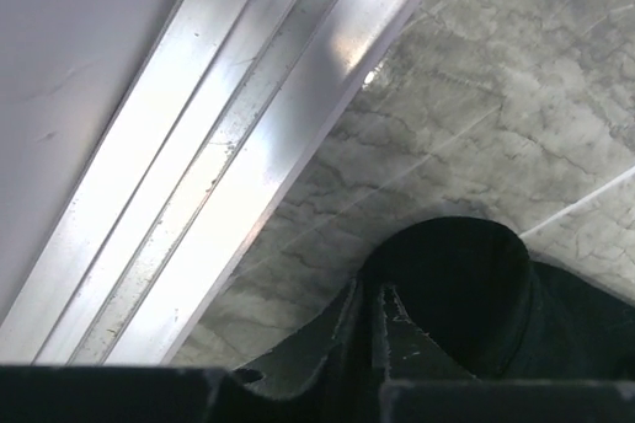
Figure out whether the dark cloth @ [508, 315] lies left or right of the hand. -> right
